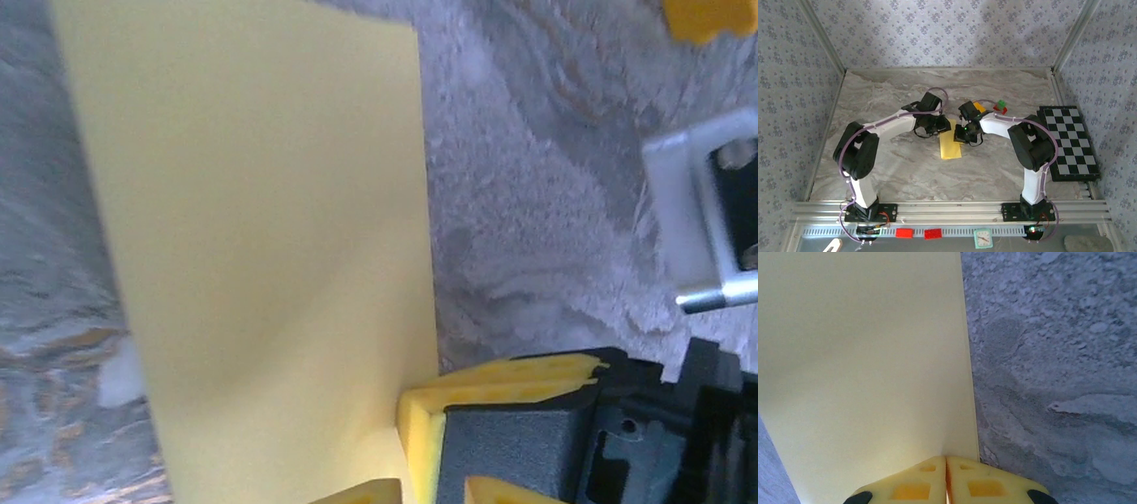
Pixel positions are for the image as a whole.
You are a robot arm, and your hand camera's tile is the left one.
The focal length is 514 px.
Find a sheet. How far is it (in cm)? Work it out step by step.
Pixel: (261, 261)
Opposite edges: (125, 307), (433, 287)
Apparent span = sqrt((433 - 125)**2 + (307 - 287)**2) = 309 px
Physical span ~ 8.6 cm
Distance from the camera = focal length * physical span / apparent span = 514 * 8.6 / 309 = 14.3 cm
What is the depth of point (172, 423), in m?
0.132
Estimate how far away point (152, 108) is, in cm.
11.3
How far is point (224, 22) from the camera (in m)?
0.117
